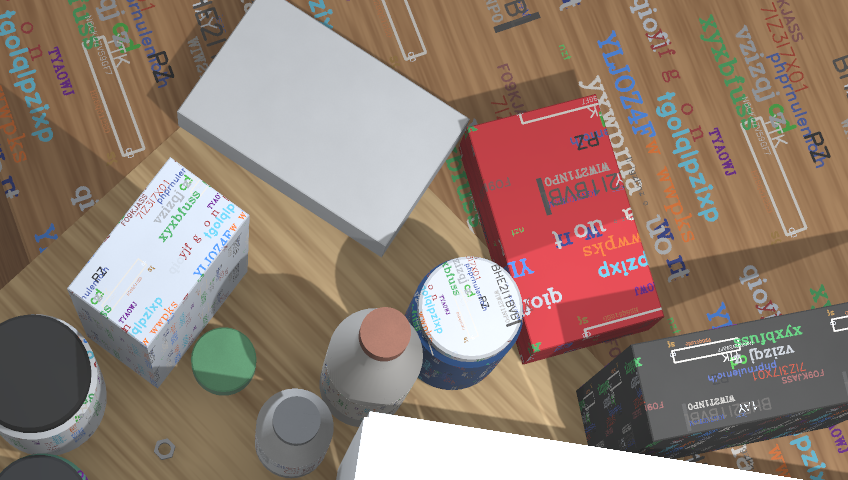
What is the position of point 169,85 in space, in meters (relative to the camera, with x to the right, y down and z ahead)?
(-0.180, -0.109, 1.538)

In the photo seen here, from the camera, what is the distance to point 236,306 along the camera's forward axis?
1510 mm

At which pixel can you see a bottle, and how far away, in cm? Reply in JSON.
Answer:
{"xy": [370, 364], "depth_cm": 131.6}

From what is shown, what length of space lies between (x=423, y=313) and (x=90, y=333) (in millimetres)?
238

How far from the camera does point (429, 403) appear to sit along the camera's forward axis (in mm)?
1508

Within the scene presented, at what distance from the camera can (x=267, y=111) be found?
1.497 metres

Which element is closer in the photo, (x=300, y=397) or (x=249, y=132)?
(x=300, y=397)

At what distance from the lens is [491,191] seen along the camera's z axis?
1.480m

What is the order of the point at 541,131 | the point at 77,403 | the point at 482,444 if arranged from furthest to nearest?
1. the point at 541,131
2. the point at 77,403
3. the point at 482,444

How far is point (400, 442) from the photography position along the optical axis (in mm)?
1192

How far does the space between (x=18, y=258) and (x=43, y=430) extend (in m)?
0.934

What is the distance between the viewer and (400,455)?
1191mm

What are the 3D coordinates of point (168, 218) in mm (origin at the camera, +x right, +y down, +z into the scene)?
(-155, -13, 1326)

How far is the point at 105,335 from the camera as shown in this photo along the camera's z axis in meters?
1.408

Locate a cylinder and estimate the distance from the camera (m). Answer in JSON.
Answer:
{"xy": [223, 361], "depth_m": 1.480}

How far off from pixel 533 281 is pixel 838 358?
0.781 feet

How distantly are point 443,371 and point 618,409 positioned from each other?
0.122 m

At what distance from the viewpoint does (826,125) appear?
1.574 meters

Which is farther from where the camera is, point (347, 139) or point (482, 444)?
point (347, 139)
